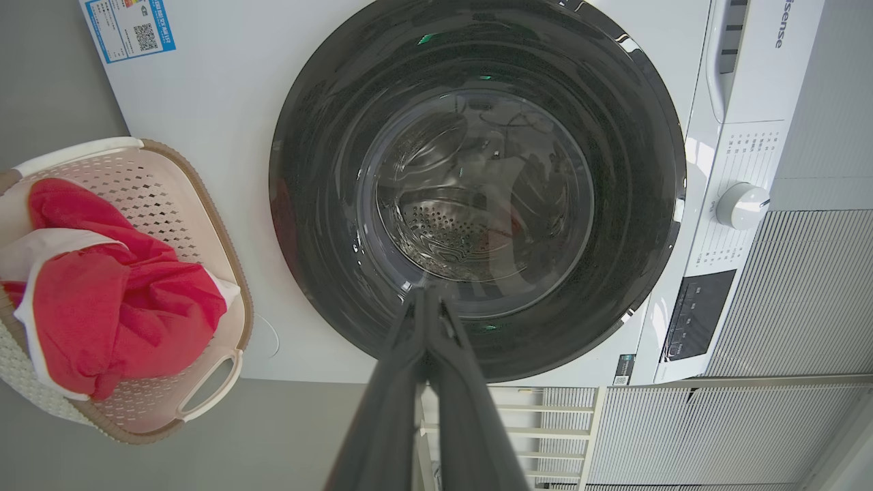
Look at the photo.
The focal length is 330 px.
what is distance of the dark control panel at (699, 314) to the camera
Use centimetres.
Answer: 42.5
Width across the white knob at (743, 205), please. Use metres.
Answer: 0.046
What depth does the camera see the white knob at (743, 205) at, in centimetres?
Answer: 35.0
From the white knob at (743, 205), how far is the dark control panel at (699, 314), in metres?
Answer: 0.155
